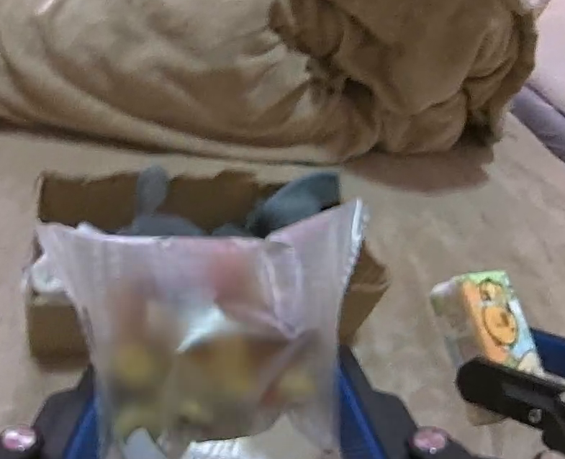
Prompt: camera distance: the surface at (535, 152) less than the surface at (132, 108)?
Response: no

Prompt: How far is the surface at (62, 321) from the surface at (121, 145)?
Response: around 0.294 m

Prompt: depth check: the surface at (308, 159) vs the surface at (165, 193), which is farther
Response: the surface at (308, 159)

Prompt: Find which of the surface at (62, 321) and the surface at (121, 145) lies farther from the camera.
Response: the surface at (121, 145)

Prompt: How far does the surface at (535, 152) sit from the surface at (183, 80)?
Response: around 0.994 m

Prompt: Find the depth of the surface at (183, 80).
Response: around 0.455 m

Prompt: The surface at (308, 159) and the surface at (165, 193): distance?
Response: around 0.293 m

